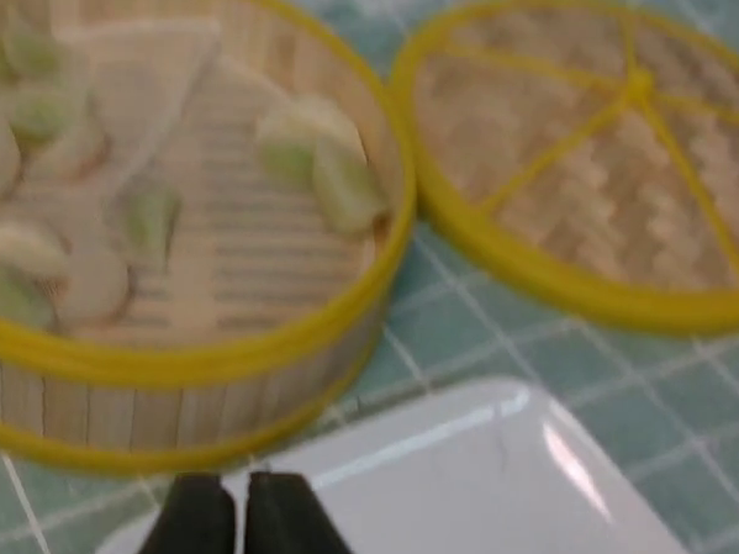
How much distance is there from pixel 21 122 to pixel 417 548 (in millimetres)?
261

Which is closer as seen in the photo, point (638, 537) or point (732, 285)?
point (638, 537)

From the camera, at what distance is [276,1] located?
0.569m

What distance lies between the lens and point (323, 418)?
49.4 centimetres

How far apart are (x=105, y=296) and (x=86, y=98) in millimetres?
136

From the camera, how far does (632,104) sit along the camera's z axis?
2.178 feet

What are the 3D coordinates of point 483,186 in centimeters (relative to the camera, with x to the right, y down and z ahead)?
(5.9, -4.8, 60.0)

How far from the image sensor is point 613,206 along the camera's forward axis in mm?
609

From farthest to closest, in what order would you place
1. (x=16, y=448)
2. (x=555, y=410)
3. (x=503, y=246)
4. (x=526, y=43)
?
(x=526, y=43) → (x=503, y=246) → (x=555, y=410) → (x=16, y=448)

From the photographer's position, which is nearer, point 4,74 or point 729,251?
point 4,74

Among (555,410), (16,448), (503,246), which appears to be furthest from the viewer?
(503,246)

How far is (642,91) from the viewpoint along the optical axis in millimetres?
670

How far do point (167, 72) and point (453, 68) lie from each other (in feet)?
0.598

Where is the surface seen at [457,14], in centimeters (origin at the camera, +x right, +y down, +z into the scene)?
(5.4, -16.5, 71.4)

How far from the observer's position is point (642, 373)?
22.28 inches

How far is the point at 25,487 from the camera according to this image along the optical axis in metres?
0.439

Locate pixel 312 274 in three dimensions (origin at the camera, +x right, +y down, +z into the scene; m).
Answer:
(-0.026, -0.001, 0.504)

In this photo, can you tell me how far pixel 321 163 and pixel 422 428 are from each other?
138 millimetres

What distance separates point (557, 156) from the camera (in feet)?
2.043

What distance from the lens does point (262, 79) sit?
0.578 m

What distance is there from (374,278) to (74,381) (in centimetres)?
13.0

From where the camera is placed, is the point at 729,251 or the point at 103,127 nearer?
the point at 103,127

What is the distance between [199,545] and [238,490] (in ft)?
1.116
